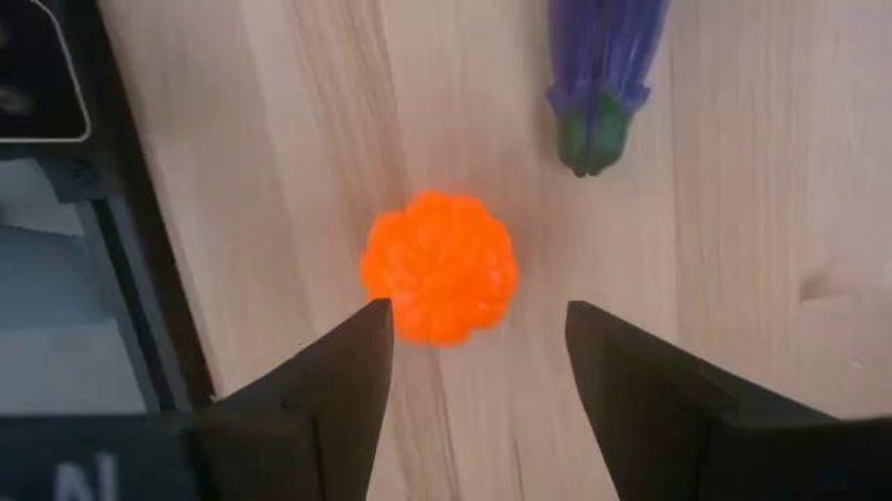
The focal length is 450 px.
Query: Suppose the image is a map with north at the top. Is the purple eggplant north of the orange ribbed toy fruit near (x=439, y=265)?
Result: yes
Query: A person facing toward the camera: which side of the orange ribbed toy fruit near (x=439, y=265) is the purple eggplant on for them, right or left?
Result: left
Query: Poking the orange ribbed toy fruit near (x=439, y=265) so it drifts toward the purple eggplant: left or right side, as the camera sees it?
Result: left
